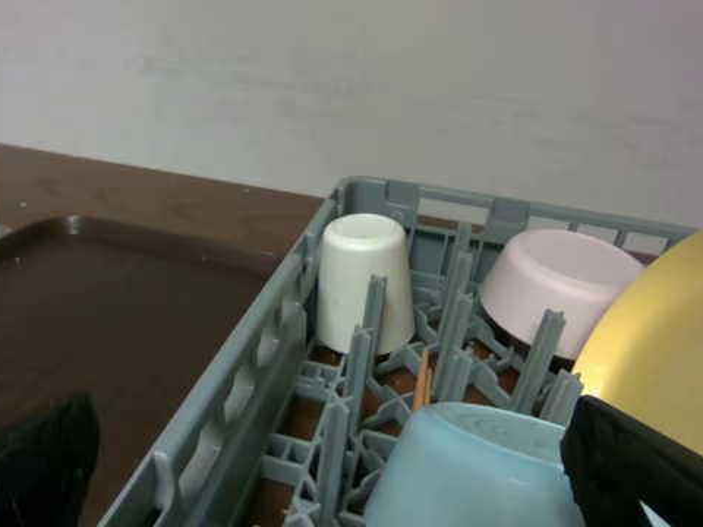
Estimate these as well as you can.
Question: From the wrist camera view, is the black tray at pixel 91,306 on the gripper's left side?
[1] No
[2] Yes
Answer: [2] Yes

Question: Along the gripper's pointing direction, how far is the fingertip plane from the black tray at pixel 91,306?
[1] 12.4 cm
[2] 27.1 cm
Answer: [2] 27.1 cm

